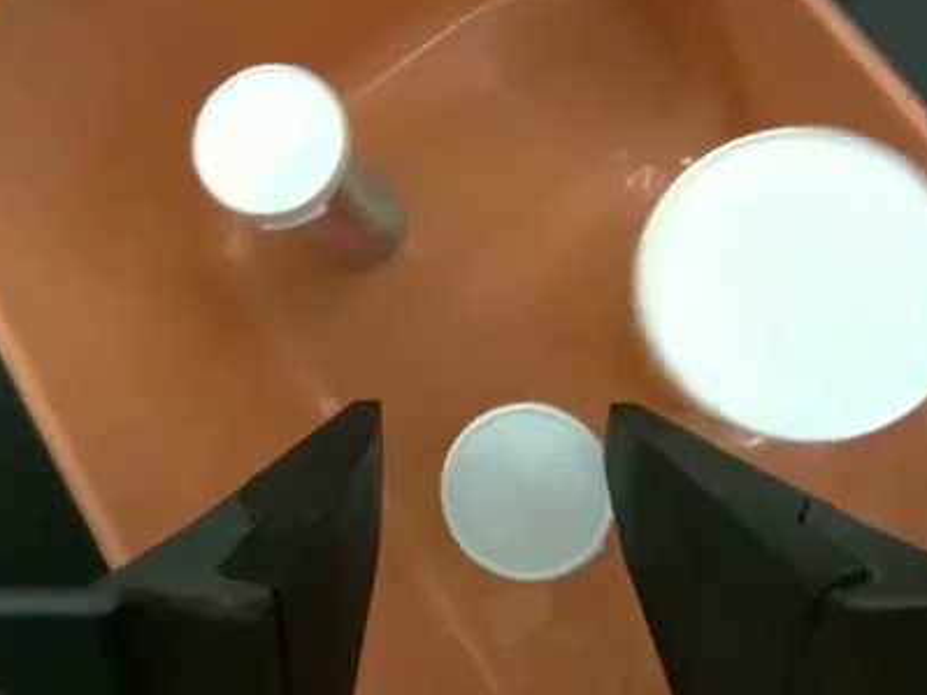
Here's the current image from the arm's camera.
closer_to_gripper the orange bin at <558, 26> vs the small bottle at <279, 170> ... The small bottle
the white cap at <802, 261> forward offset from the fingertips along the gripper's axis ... 1.4 centimeters
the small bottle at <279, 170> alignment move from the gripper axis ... 3.7 centimeters left, 3.2 centimeters up
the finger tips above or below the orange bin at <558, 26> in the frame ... Below
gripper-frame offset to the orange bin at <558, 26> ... 2.2 centimeters right, 5.6 centimeters up, 10.6 centimeters forward
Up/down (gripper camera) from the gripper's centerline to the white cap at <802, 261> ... Up
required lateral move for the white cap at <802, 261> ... Right
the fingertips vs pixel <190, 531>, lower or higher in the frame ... Higher
